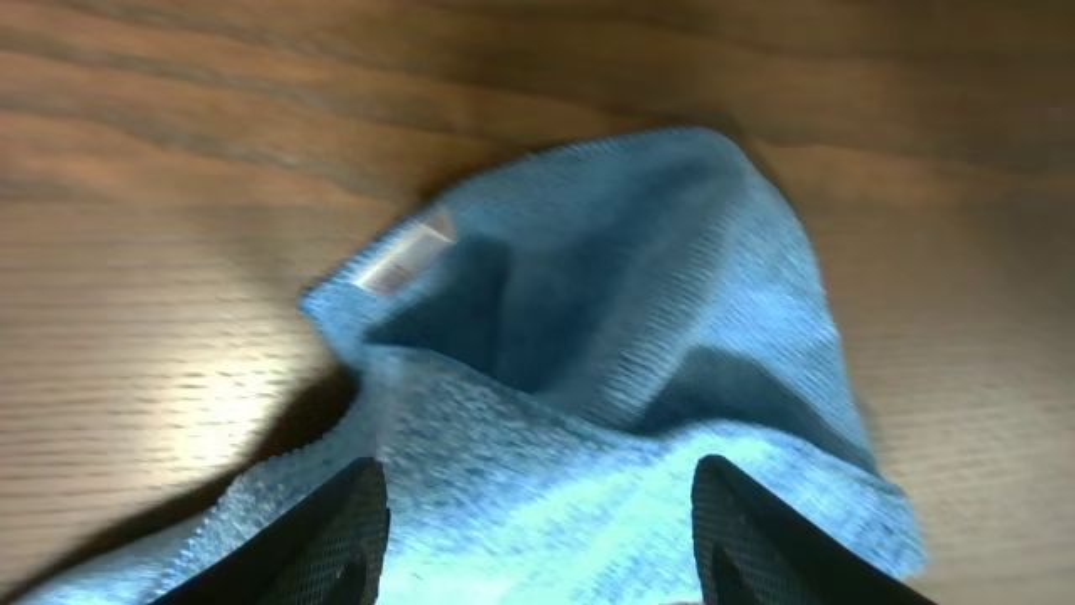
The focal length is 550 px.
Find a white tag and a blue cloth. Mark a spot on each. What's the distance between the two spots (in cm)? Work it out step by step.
White tag: at (409, 257), depth ~ 15.4 cm
Blue cloth: at (650, 259), depth ~ 15.0 cm
Difference across the image ~ 6.7 cm
Depth difference = 15.4 - 15.0 = 0.4 cm
Total distance = sqrt(difference across the image**2 + depth difference**2) = sqrt(6.7**2 + 0.4**2) = 6.7 cm
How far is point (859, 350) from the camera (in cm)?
19.4
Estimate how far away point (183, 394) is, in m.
0.153
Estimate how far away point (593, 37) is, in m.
0.152
